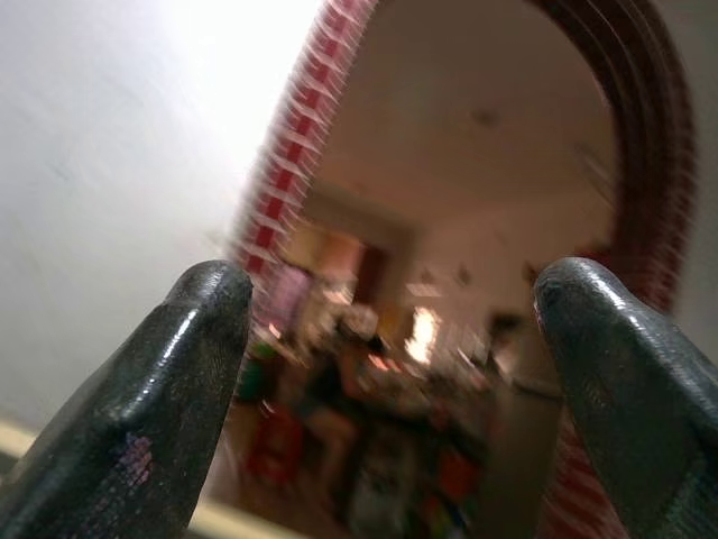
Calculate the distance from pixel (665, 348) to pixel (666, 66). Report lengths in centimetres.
125.3 cm
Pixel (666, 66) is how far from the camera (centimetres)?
102.7 cm
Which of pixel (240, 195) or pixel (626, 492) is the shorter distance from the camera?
pixel (626, 492)
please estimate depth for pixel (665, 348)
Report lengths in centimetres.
6.6 cm
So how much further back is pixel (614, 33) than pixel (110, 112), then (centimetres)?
37.5 cm
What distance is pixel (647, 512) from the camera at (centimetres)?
6.8 cm
